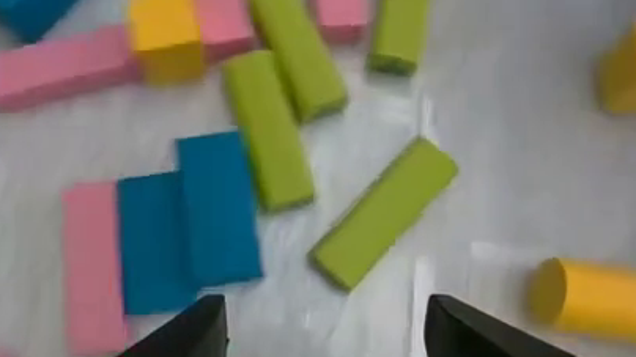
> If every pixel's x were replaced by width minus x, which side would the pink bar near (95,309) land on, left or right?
right
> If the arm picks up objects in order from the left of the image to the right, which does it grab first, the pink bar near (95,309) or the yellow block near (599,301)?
the pink bar
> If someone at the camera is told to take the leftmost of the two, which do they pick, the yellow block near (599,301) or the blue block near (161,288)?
the blue block
